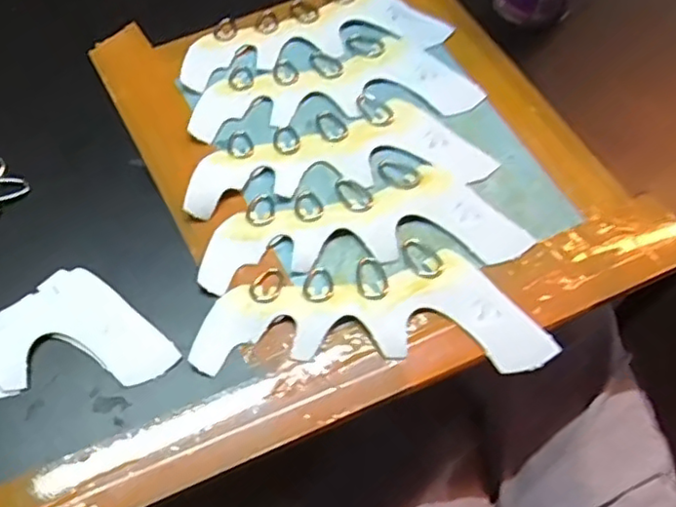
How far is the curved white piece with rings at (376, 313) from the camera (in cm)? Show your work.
Endpoints: (189, 351), (559, 349)
Real size ≈ 23.6 cm
Apparent size = √((559 - 189)² + (351 - 349)²) = 370 px
Focal length ≈ 640 px
Depth = focal length × real size / apparent size = 640 × 23.6 / 370 = 40.8 cm
